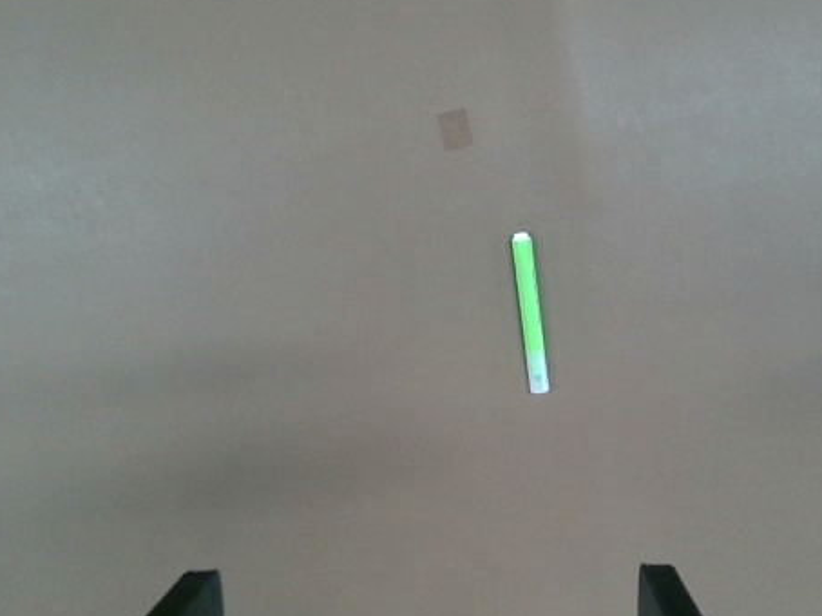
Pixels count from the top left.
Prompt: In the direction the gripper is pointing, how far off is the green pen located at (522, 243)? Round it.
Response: About 41 centimeters

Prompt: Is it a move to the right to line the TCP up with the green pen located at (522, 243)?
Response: Yep

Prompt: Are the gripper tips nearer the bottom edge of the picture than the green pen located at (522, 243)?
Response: Yep

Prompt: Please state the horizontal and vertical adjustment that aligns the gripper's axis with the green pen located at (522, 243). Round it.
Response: 5 centimeters right / 8 centimeters up

